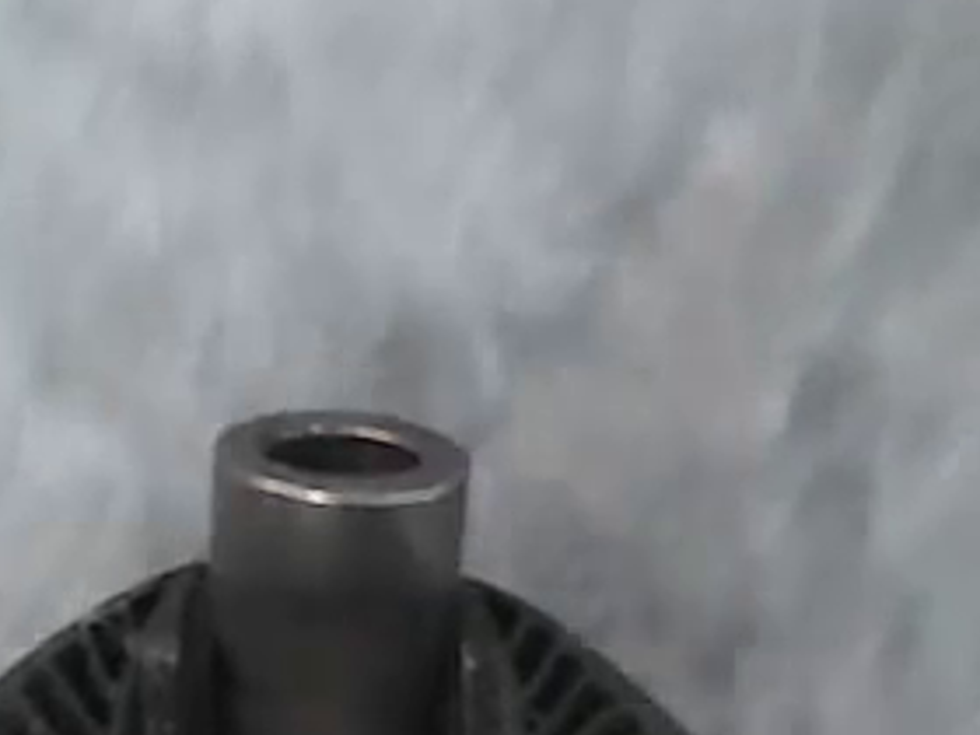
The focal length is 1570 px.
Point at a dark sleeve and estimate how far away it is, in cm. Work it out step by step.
Pixel: (330, 663)
Edge pixels: (222, 666), (460, 679)
Size in the image = √((460 - 222)² + (679 - 666)²) = 238 px
Real size ≈ 1.7 cm
Depth = focal length × real size / size in the image = 1570 × 1.7 / 238 = 11.2 cm
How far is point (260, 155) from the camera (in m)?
0.129
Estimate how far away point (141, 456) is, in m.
0.129
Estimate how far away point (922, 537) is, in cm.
14.0
